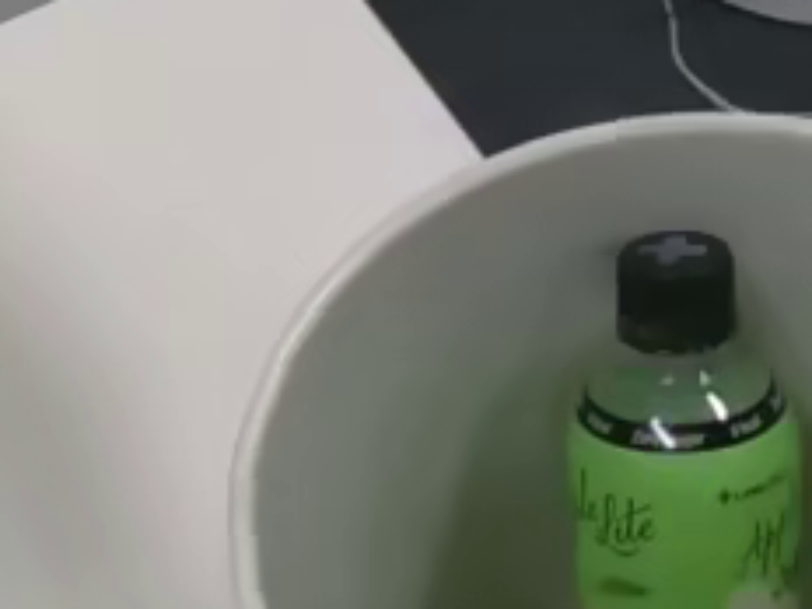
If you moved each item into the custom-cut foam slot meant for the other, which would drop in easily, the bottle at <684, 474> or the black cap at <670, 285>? the black cap
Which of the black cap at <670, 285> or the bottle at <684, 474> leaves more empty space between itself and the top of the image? the bottle
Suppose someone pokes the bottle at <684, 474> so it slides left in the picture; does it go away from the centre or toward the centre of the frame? toward the centre
